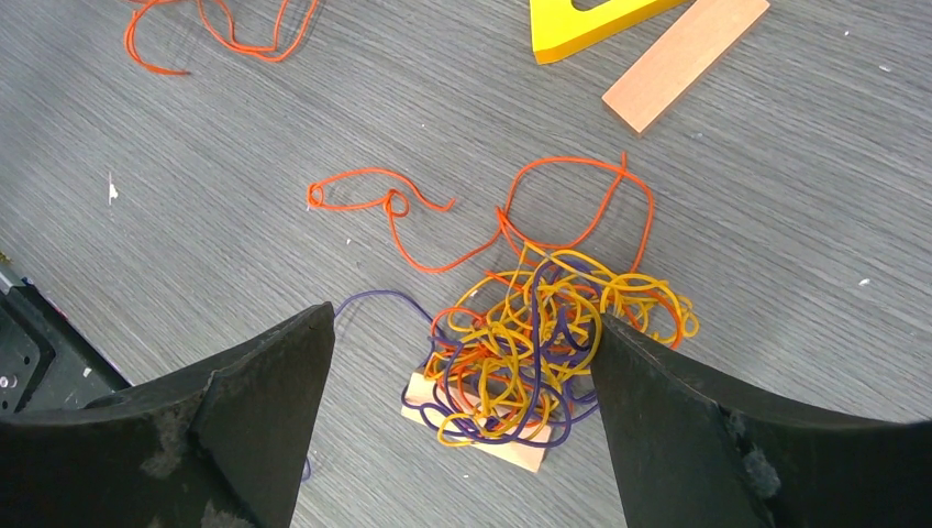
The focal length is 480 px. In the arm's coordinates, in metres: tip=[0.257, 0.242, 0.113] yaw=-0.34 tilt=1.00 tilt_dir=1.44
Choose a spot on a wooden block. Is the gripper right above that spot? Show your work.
Wooden block: pixel (713, 24)
Spot straight below the gripper: (517, 314)
Offset right in the image ≈ 0.090 m
Offset up in the image ≈ 0.129 m
Image right, in the arm's axes = (cos(yaw), sin(yaw)) = (cos(-0.34), sin(-0.34)) = (0.943, -0.333)
Image up, in the arm's axes = (-sin(yaw), cos(yaw)) = (0.333, 0.943)
Move = offset right × image right + offset up × image up = 0.090 × (0.943, -0.333) + 0.129 × (0.333, 0.943) = (0.128, 0.092) m
Target = tip + move = (0.257, 0.242) + (0.128, 0.092) = (0.385, 0.334) m
Distance to move = √(0.128² + 0.092²) = 0.158 m
Lined up (within 0.02 m)? 0.158 ≥ 0.02, so no
